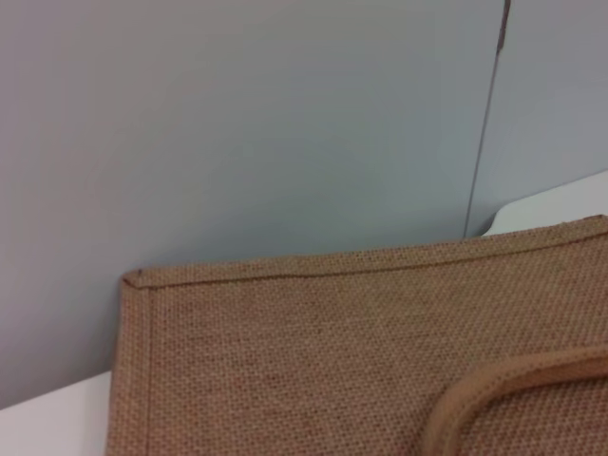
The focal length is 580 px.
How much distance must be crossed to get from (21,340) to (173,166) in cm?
10.7

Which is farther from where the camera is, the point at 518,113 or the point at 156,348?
the point at 518,113

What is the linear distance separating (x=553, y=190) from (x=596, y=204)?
3.0cm

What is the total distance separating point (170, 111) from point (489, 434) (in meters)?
0.19

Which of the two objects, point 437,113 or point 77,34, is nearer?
point 77,34

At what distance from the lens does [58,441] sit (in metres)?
0.24

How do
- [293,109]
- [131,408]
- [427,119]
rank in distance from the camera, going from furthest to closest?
[427,119] > [293,109] > [131,408]

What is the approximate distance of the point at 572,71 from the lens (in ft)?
1.27

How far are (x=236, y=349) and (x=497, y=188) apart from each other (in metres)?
0.23

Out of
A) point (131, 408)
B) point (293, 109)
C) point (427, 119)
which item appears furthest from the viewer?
point (427, 119)

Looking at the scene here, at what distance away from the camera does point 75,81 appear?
0.793 feet

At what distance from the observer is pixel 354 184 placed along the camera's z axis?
333mm

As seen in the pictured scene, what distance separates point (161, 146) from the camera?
269 millimetres

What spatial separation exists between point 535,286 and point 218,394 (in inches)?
6.70

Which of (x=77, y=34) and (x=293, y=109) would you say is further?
(x=293, y=109)

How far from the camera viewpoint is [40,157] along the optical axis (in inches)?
9.71

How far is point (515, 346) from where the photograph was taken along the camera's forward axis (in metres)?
0.26

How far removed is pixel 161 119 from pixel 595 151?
32.9 cm

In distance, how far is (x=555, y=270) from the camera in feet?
1.01

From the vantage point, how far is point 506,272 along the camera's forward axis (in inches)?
12.02

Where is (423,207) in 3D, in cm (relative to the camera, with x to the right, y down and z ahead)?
(8.0, -1.5, 36.8)

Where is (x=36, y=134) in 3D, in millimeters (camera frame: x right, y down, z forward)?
(-108, -40, 243)

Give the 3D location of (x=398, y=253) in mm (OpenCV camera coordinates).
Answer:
(54, 12, 310)
